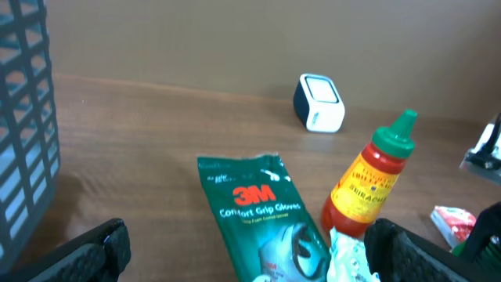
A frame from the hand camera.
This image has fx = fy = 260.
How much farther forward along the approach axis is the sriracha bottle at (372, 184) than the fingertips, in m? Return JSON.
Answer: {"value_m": 0.163}
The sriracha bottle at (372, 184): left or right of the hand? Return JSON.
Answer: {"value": "right"}
